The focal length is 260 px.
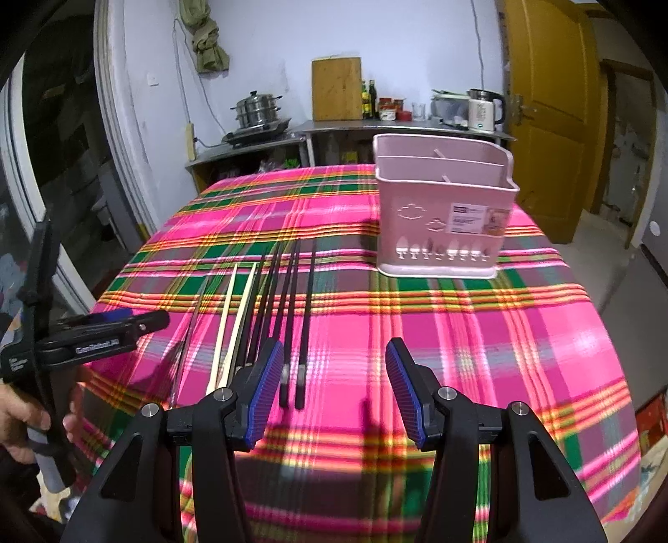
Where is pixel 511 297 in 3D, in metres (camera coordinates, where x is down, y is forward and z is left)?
(0.018, 0.233, -0.197)

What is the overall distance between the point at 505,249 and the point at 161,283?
498 mm

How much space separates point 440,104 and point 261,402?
5.492 ft

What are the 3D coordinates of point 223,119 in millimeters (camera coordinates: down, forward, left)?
(-1149, 1448, 781)

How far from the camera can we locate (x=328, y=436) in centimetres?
16.2

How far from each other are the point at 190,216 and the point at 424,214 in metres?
0.491

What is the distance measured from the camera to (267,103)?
1.177 metres

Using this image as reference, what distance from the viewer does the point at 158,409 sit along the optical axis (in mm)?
63

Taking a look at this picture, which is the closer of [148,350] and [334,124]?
[148,350]

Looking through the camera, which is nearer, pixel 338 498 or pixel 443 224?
pixel 338 498

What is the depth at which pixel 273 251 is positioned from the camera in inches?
13.78

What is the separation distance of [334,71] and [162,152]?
1116 mm

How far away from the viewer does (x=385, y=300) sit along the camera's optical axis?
0.837 feet

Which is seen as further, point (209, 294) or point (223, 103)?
point (223, 103)

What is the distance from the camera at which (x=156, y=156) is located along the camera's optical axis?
1.003 metres

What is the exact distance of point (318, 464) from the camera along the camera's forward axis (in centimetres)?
14.6

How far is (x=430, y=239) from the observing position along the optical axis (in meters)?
0.249

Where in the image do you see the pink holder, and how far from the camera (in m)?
[442,213], 0.227 m
